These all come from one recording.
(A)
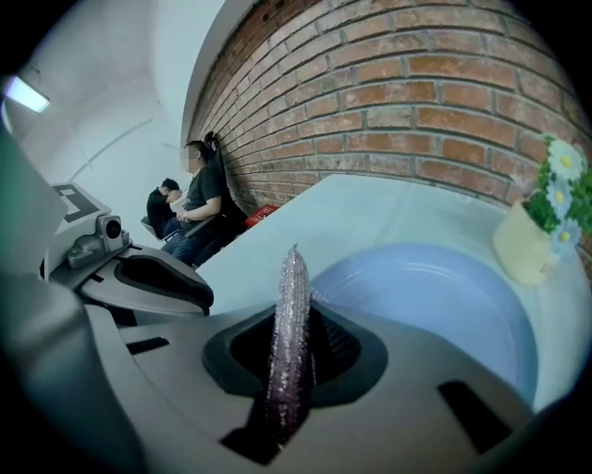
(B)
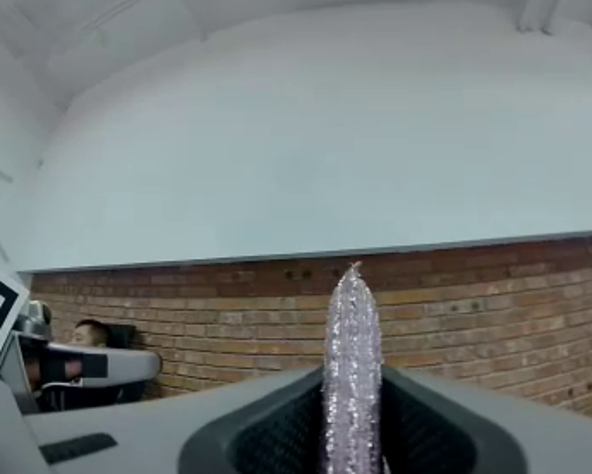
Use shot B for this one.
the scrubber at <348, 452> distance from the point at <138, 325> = 1471 millimeters
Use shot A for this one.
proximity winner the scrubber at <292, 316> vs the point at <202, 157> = The scrubber at <292, 316>
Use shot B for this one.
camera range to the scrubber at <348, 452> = 62 millimeters
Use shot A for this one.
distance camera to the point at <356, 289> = 133 millimeters
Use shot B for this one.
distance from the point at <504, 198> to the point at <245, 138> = 1121 millimeters
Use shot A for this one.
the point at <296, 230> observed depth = 258 millimeters
